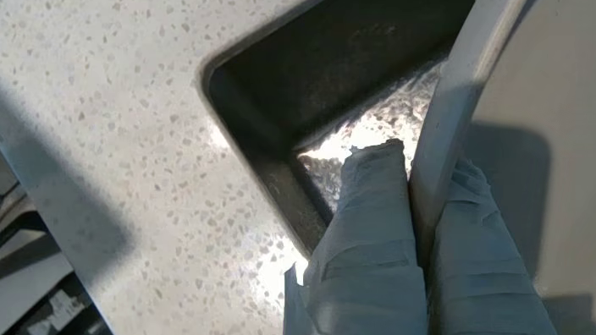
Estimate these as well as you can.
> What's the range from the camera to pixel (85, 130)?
Approximately 31.0 centimetres.
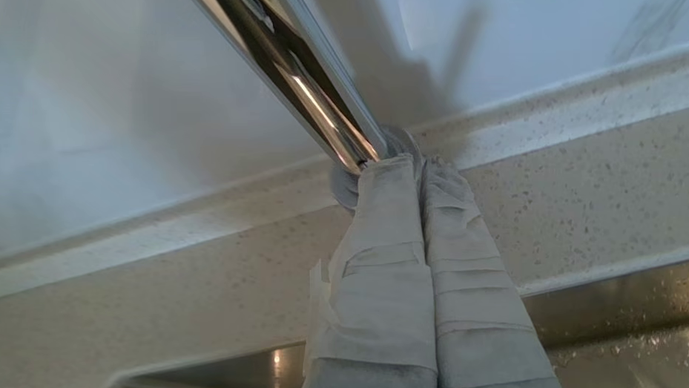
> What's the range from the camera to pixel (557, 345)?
Approximately 46.2 centimetres.
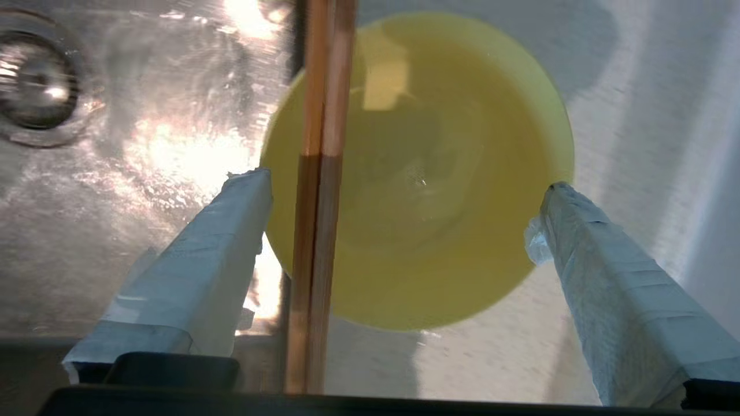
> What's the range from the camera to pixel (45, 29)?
Approximately 34.5 centimetres.
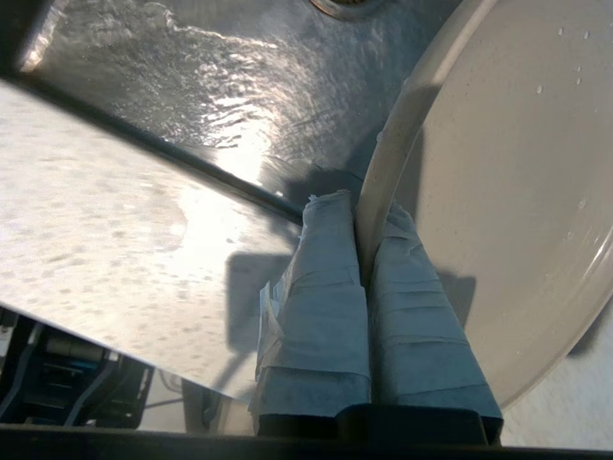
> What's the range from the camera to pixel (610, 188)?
Approximately 22.4 centimetres.
